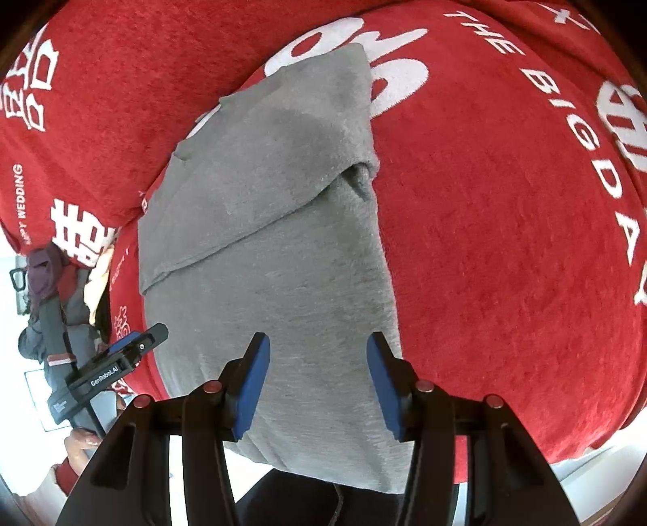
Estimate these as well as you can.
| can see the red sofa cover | Y |
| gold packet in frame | N |
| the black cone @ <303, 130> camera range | Not found |
